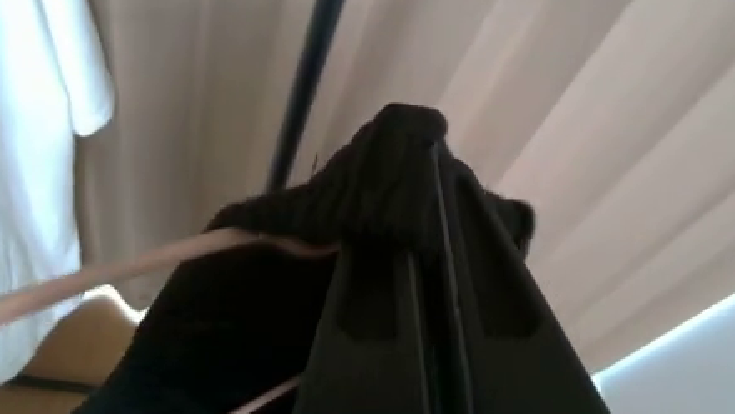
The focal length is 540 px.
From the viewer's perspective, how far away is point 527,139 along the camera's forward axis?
0.832 metres

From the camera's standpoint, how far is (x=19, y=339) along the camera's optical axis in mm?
810

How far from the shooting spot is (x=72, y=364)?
1151 mm

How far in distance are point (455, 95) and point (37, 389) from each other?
3.289ft

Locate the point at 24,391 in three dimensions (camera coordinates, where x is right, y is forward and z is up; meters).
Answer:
(-0.683, 1.090, -0.367)

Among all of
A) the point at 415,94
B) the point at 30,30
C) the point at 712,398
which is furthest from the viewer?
the point at 712,398

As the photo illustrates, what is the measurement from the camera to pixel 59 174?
0.734 m

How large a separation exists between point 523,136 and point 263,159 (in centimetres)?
41.8

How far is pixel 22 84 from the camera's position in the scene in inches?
23.43

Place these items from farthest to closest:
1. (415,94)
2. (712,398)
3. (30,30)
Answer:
(712,398)
(415,94)
(30,30)

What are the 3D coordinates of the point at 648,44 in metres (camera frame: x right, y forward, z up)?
(0.354, 0.670, 0.205)

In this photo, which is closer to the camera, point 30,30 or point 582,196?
point 30,30

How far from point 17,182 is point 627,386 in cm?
129.4

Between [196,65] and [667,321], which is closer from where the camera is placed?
[196,65]

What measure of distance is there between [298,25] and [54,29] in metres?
0.273

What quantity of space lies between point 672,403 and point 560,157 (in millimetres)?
673

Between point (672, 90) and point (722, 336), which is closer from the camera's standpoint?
point (672, 90)

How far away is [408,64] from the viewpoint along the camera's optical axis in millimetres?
733

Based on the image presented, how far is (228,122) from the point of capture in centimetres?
83.4

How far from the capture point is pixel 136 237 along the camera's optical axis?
106.3cm

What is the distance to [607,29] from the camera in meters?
0.659

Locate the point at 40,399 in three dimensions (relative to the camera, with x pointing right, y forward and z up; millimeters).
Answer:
(-650, 1092, -383)

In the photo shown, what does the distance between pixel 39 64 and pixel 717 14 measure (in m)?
0.779
